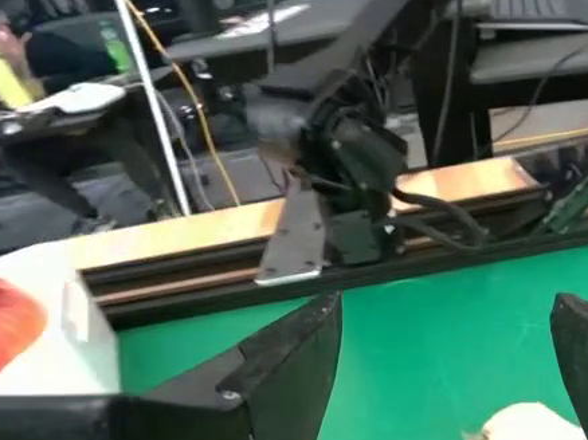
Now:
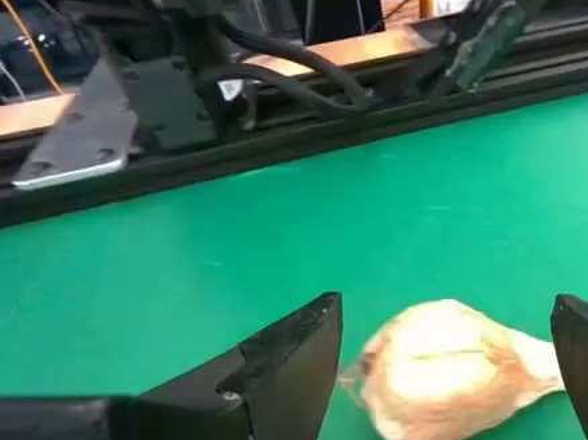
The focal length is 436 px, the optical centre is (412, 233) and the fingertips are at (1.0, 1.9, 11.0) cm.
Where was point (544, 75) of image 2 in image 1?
out of view
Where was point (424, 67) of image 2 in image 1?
[527, 216]
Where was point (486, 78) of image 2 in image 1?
[578, 219]
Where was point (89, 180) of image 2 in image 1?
[298, 282]
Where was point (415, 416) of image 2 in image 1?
out of view
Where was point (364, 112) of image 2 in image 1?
[481, 250]
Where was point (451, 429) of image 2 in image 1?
out of view
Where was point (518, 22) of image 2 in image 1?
out of view
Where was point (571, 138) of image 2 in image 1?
out of view
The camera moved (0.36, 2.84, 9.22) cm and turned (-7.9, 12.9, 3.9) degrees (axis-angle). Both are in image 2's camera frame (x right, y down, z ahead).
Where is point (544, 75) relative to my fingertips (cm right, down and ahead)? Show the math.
Same point in image 1: out of view, so can't triangulate
Estimated depth ≈ 26.0 cm
Right of the camera = (x - centre x) * depth / focal length = (544 - 412) * 26.0 / 436 = 7.9 cm
Down from the camera = (y - centre y) * depth / focal length = (75 - 233) * 26.0 / 436 = -9.4 cm
Offset = (right, down, depth) - fingertips = (7.9, -9.4, 26.0) - (1.0, 1.9, 11.0) = (6.9, -11.3, 15.0) cm
Would closing now pinch that exact spot? no
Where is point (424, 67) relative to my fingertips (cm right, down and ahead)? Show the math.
Same point in image 1: (527, 216)
Lens distortion: small
Without the rotation = (527, 216) rotated by (7.9, -12.9, -3.9) degrees = (424, 152)
Shift in y = 152 - 67 = 85 px
Pixels from centre = 152 - 233 = -81 px
Depth = (focal length * move down - pixels from centre * move ahead) / shift = (436 * 2.84 - (-81) * 9.22) / 85 = (1238.24 - (-746.82)) / 85 = 1985.06 / 85 = 23.4 cm
Right of the camera = (x - centre x) * depth / focal length = (424 - 412) * 23.4 / 436 = 0.6 cm
Down from the camera = (y - centre y) * depth / focal length = (67 - 233) * 23.4 / 436 = -8.9 cm
Offset = (right, down, depth) - fingertips = (0.6, -8.9, 23.4) - (1.0, 1.9, 11.0) = (-0.4, -10.8, 12.4) cm
Would closing now pinch that exact spot? no
